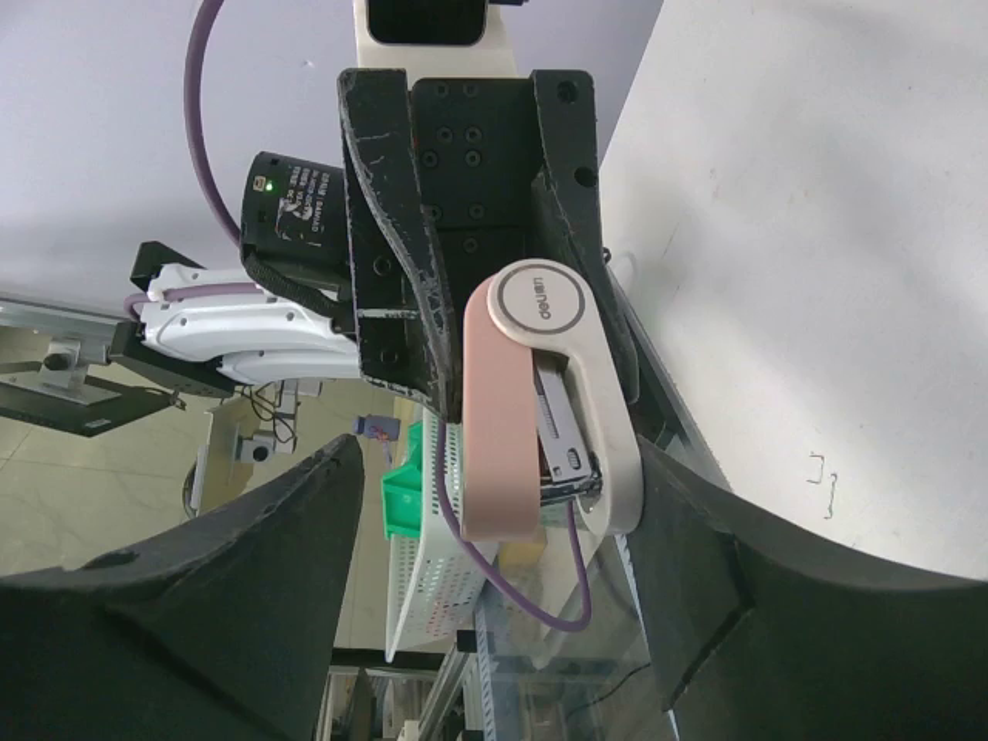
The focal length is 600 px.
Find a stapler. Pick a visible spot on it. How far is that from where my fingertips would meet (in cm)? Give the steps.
Where the fingertips would meet: pixel (490, 446), depth: about 14.9 cm
Stapler: pixel (547, 423), depth: about 12.9 cm
Forward = object depth - fingertip depth = 12.9 - 14.9 = -2.0 cm
Right of the fingertips: about 1.2 cm
Down from the fingertips: about -0.7 cm
Straight-line distance = sqrt(forward^2 + right^2 + down^2) = sqrt((-2.0)^2 + 1.2^2 + (-0.7)^2) = 2.4 cm
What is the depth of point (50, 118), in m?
0.609
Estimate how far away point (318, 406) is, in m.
3.059
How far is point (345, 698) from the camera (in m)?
2.496
